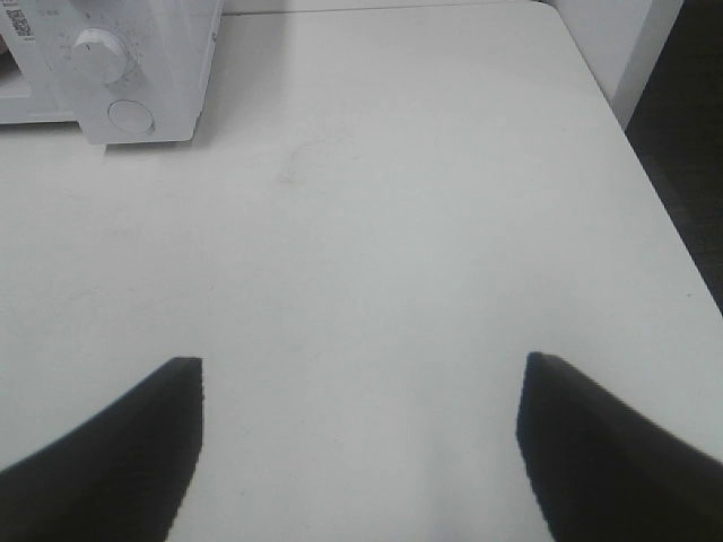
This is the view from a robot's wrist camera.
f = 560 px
How far does the spot at pixel [22, 437] lie from the point of view of this shot?
Answer: 345 millimeters
How far does the spot at pixel [368, 320] lie from the point of view of this shot?
Answer: 397 millimeters
How far does the spot at pixel [159, 31] lie from the point of view of this shot?
Answer: 421 millimeters
